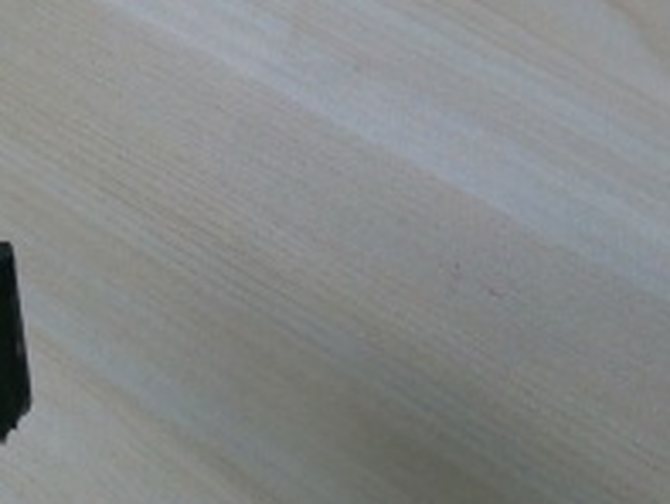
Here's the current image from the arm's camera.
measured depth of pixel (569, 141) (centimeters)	18.0
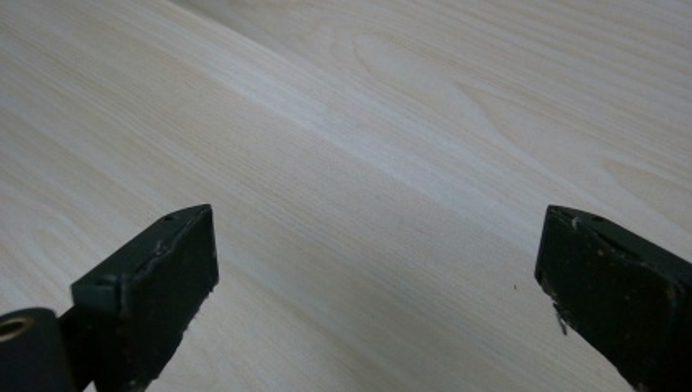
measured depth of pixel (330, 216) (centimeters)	18.2
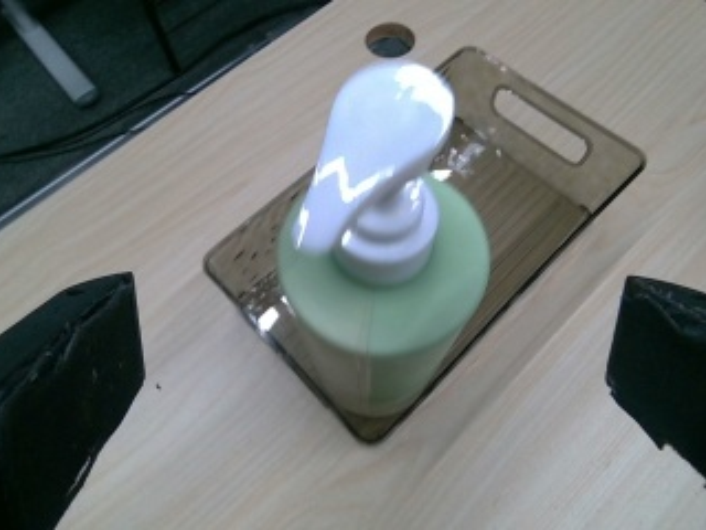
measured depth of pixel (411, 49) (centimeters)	46.9
